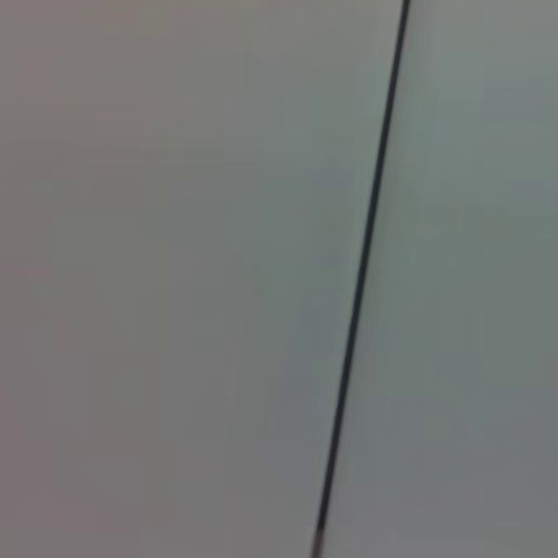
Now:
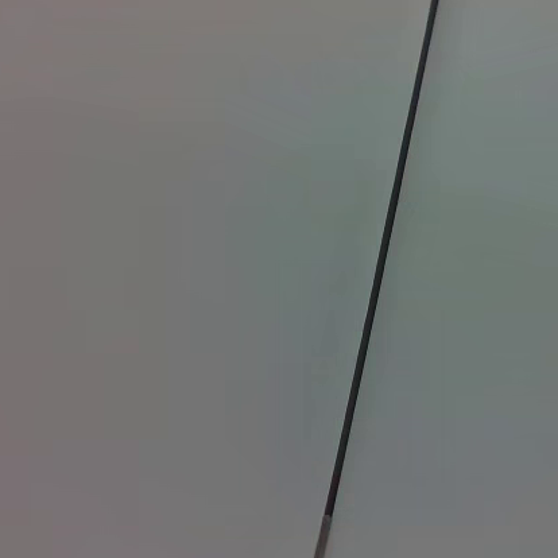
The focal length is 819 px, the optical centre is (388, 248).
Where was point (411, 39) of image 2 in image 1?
[385, 39]
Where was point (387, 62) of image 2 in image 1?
[361, 63]
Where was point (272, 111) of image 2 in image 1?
[244, 117]
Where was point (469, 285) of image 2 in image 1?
[454, 288]
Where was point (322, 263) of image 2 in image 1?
[302, 272]
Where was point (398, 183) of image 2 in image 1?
[377, 187]
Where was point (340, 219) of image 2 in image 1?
[318, 226]
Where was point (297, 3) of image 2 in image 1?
[265, 5]
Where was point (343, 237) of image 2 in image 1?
[322, 245]
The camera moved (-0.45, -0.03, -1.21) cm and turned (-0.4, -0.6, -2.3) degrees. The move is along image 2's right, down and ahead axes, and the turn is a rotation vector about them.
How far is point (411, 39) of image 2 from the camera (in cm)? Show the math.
Match in image 1: (385, 39)
Lens distortion: small
Corrected for the turn = (385, 39) rotated by (0.4, 0.6, 2.3) degrees = (402, 33)
Parallax in x = 402 - 411 = -9 px, too small to triangulate
Estimated depth ≈ 40.5 cm
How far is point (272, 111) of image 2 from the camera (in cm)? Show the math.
Match in image 1: (244, 117)
Lens distortion: small
Corrected for the turn = (244, 117) rotated by (0.4, 0.6, 2.3) degrees = (258, 106)
Parallax in x = 258 - 272 = -14 px
Pixels from centre = 258 - 388 = -130 px
Depth = (focal length * move right - pixels from centre * move ahead) / parallax = (819 * (-0.45) - (-130) * (-1.21)) / (-14) = (-368.55 - 157.3) / (-14) = -525.85 / (-14) = 37.6 cm
